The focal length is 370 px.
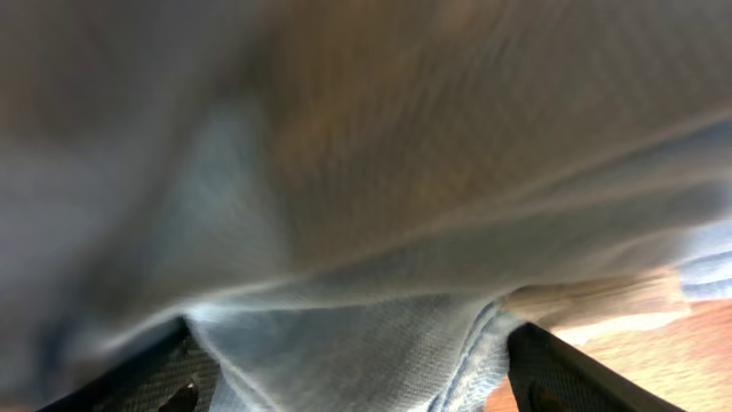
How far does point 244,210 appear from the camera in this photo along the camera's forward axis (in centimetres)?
8.2

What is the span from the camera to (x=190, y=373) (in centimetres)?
8.0

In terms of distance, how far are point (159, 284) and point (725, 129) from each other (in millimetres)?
123

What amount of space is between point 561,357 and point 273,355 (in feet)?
0.218

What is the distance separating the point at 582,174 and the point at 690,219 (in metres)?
0.031

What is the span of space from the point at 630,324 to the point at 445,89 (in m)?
0.083

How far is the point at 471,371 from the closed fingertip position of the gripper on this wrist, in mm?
32

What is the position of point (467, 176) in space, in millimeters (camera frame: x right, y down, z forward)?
(22, -6, 78)

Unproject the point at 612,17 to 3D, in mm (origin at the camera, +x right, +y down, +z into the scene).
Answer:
(43, -32, 63)

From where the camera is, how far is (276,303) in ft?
0.294

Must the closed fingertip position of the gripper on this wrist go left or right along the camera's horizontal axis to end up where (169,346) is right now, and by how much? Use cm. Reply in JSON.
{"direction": "left", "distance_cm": 3.9}

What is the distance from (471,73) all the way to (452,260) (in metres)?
0.042

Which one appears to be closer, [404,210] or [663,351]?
[404,210]

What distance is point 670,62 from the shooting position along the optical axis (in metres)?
0.066

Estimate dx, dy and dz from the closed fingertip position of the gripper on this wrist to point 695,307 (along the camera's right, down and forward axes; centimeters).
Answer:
(8.7, -0.8, 0.1)

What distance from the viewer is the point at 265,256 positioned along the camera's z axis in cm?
8.5

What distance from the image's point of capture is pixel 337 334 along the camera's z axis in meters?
0.095

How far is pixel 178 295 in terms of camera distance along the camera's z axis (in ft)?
0.285

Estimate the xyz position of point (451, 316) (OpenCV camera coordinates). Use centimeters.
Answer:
(2.3, 2.9, 9.5)

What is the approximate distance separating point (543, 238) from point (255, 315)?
0.072 metres

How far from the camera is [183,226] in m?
0.083

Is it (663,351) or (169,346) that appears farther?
(663,351)

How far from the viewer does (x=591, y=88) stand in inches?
2.75
